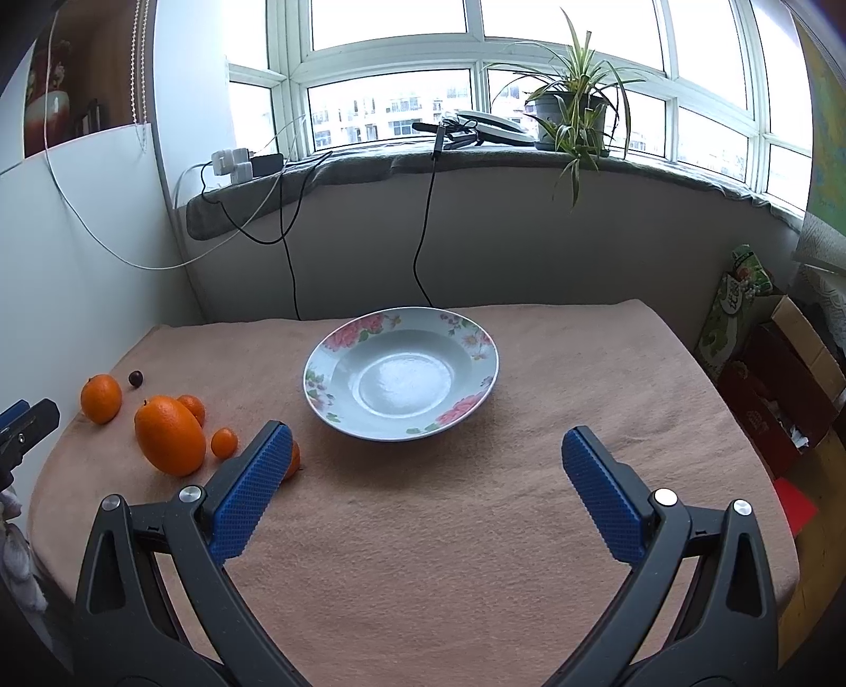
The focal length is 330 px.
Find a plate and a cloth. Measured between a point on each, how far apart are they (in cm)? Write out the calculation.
Plate: at (401, 373), depth ~ 32.1 cm
Cloth: at (450, 556), depth ~ 17.0 cm
Offset in the image plane ~ 10.9 cm
Depth offset = 32.1 - 17.0 = 15.1 cm
Total distance = sqrt(offset in the image plane**2 + depth offset**2) = sqrt(10.9**2 + 15.1**2) = 18.6 cm
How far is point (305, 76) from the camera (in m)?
0.881
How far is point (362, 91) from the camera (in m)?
0.982
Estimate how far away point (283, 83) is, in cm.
87.2
